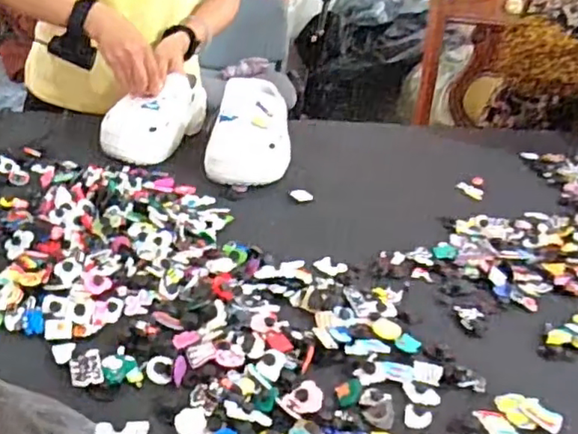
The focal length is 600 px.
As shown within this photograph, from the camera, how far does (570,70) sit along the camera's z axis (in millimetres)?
1136

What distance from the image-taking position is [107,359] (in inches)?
19.37

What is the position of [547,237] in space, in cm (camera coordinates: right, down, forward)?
(30.7, 2.6, 83.4)

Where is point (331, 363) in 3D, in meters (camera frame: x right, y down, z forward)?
(0.034, 0.130, 0.554)

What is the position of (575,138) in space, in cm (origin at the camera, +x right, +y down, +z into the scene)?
(54.2, -15.4, 134.1)

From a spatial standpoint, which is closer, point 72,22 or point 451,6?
point 72,22

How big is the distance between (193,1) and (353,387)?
74.2cm

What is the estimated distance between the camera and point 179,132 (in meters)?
0.91

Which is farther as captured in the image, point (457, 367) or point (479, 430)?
point (457, 367)

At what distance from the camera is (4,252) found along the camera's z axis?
1.995 feet

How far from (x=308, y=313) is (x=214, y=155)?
1.046 ft

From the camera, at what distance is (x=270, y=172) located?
856 millimetres

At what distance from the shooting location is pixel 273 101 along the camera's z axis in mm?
944

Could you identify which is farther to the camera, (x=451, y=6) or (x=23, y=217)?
(x=451, y=6)

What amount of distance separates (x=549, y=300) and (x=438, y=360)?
0.20 m

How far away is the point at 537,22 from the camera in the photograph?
1.18m

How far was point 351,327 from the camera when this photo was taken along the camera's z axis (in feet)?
2.00

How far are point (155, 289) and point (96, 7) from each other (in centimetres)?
44.7

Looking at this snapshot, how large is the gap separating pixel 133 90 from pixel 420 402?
1.917ft

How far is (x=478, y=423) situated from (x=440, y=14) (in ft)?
4.71

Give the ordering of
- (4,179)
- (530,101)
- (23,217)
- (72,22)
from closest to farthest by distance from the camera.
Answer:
(23,217), (4,179), (72,22), (530,101)

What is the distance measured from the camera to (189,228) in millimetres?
697

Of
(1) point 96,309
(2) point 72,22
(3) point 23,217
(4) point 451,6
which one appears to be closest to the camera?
(1) point 96,309
